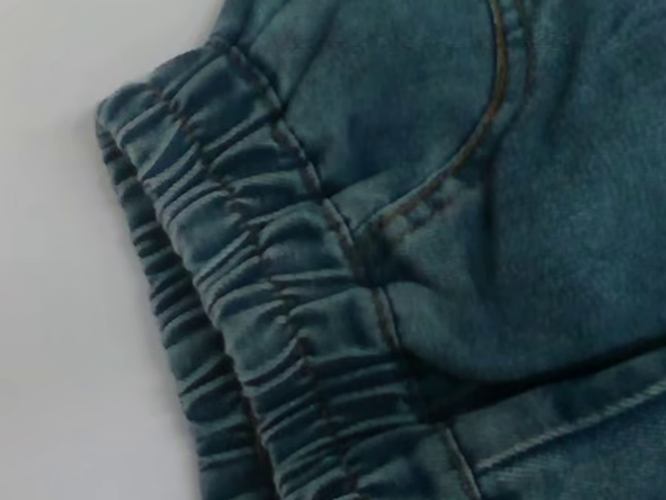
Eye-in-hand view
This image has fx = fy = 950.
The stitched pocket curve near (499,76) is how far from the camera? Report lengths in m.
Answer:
0.265 metres
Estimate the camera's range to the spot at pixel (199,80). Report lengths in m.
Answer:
0.264 metres
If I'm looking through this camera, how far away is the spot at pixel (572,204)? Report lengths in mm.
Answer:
254 millimetres
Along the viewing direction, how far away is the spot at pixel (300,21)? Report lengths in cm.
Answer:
26.7 centimetres
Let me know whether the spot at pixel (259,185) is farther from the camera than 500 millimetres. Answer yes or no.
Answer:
no
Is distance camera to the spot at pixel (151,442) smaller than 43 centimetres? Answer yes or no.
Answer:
yes
